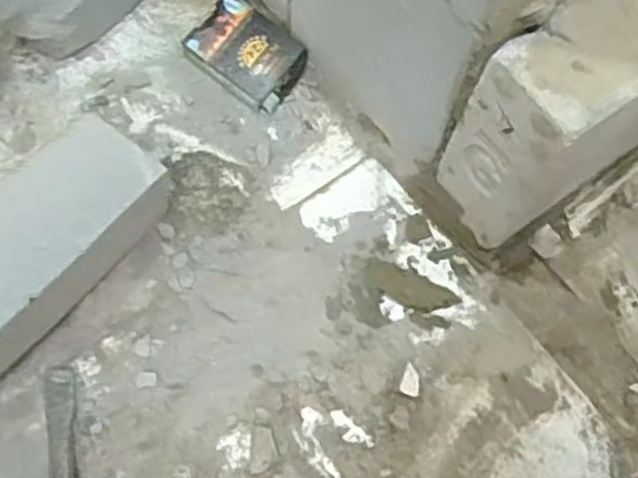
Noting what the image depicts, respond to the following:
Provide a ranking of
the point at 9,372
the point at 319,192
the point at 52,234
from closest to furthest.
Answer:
the point at 52,234
the point at 9,372
the point at 319,192

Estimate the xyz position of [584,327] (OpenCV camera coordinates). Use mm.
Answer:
(210, 70, 614)

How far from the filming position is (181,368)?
0.585 m

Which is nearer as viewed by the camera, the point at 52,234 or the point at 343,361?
the point at 52,234

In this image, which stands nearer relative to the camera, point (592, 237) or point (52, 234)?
point (52, 234)

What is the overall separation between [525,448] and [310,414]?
0.162 meters

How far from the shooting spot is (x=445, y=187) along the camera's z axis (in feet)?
1.996

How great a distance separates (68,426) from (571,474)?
14.49 inches

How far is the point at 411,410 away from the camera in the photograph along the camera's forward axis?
577 mm

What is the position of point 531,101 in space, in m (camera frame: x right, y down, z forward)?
(0.124, -0.080, 0.452)

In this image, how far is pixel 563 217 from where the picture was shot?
645 millimetres

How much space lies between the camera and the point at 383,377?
0.579 metres

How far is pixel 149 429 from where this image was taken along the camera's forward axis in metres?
0.568

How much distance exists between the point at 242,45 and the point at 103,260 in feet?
0.701

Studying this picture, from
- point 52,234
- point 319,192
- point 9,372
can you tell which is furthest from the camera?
point 319,192

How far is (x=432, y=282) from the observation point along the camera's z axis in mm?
614

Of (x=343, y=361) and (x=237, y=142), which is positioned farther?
(x=237, y=142)

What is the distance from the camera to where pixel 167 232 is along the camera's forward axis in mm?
620

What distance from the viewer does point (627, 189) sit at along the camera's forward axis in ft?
2.143

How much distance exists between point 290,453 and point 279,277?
13.3cm

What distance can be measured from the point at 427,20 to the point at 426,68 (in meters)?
0.043

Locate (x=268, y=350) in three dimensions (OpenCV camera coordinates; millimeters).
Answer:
(-38, 85, 589)

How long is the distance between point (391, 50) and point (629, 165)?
247mm
